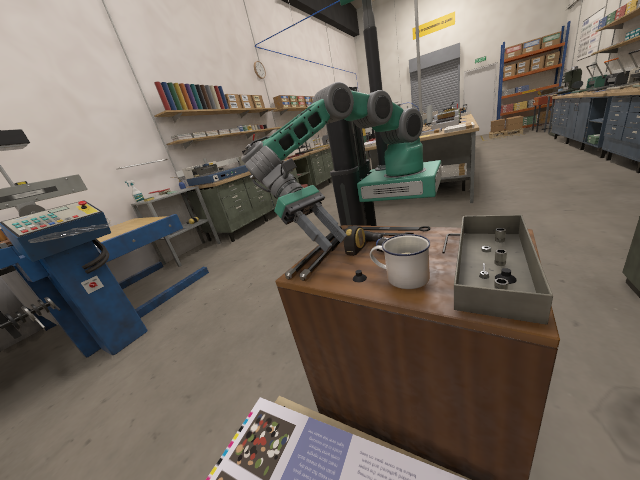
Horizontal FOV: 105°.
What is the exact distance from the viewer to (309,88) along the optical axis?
21.446ft

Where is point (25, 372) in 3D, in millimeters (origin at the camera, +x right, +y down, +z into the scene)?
(-2235, 1005, 1858)

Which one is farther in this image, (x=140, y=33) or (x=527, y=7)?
(x=527, y=7)

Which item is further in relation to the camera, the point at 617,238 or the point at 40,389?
the point at 617,238

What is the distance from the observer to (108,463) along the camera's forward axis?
1.12 metres

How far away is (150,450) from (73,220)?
1.38 m

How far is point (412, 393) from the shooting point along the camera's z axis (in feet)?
1.70

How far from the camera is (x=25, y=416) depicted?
1.47 meters

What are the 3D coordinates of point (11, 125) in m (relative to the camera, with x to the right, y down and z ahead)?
(-2.826, -1.049, 2.244)

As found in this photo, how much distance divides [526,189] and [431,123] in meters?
1.50

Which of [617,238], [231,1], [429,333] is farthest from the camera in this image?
[231,1]

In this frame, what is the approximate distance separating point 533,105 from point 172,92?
31.204 feet

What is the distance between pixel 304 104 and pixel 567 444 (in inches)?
256.68

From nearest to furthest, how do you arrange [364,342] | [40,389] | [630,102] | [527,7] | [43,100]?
[364,342] → [40,389] → [43,100] → [630,102] → [527,7]

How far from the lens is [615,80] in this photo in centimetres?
377.5

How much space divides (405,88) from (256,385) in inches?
417.64

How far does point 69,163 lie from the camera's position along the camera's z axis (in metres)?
2.58

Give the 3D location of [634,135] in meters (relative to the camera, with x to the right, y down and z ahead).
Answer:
(3.562, -1.183, 2.773)

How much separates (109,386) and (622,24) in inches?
337.53

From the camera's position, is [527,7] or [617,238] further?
[527,7]

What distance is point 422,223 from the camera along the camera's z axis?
9.271 feet

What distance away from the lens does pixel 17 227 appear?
1.37 m

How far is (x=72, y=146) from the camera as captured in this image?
8.514ft
